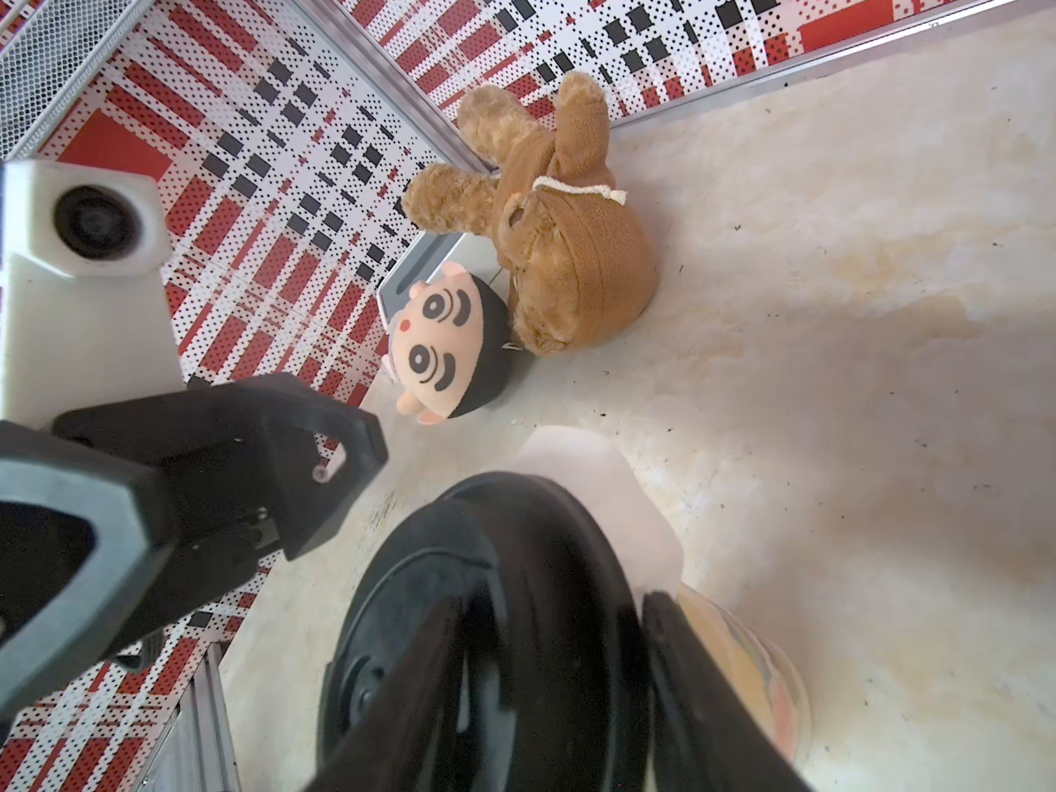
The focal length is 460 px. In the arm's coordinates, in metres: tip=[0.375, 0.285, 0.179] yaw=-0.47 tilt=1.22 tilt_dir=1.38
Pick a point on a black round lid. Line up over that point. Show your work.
Black round lid: pixel (587, 733)
Spot straight below the gripper: (551, 636)
Error right in the image ≈ 0.011 m
Error up in the image ≈ -0.016 m
Image right, in the arm's axes = (cos(yaw), sin(yaw)) = (cos(-0.47), sin(-0.47)) = (0.892, -0.453)
Image up, in the arm's axes = (-sin(yaw), cos(yaw)) = (0.453, 0.892)
Move = error right * image right + error up * image up = 0.011 * (0.892, -0.453) + (-0.016) * (0.453, 0.892) = (0.003, -0.019) m
Target = tip + move = (0.375, 0.285) + (0.003, -0.019) = (0.378, 0.266) m
Length of the move = sqrt(0.003^2 + (-0.019)^2) = 0.019 m
Already lined up (within 0.02 m)? 0.019 < 0.02, so yes
